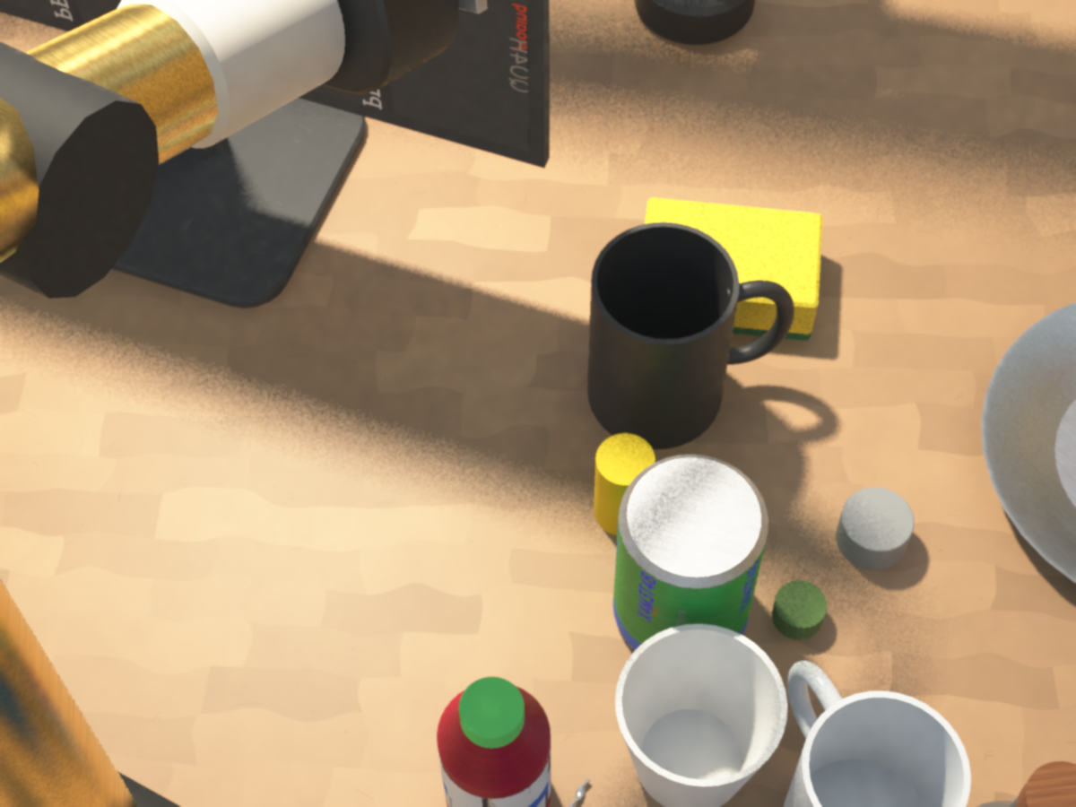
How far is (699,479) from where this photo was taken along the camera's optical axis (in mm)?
901

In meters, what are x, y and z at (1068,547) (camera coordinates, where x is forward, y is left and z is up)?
(0.986, -0.290, -0.079)

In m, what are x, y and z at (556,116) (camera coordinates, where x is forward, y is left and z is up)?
(1.161, -0.012, 0.185)

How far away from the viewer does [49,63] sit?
1.890 ft

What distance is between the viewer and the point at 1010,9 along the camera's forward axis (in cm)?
120.5

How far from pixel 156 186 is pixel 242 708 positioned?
1.144 ft

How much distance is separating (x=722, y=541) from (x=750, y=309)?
0.689 ft

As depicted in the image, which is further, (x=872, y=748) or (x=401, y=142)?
(x=401, y=142)

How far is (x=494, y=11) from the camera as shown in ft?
2.962

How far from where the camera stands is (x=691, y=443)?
1.037 m

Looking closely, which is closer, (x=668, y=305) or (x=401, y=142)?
(x=668, y=305)

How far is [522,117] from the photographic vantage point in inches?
38.06

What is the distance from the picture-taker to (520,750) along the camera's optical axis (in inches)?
33.12

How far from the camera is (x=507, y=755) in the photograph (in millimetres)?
838

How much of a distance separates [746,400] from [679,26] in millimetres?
274

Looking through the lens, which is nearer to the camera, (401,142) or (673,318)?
(673,318)

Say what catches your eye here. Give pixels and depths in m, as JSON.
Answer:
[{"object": "mug", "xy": [669, 303], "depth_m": 1.040}, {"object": "cylinder", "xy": [617, 475], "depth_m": 0.959}]

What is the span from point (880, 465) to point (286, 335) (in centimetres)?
35.6
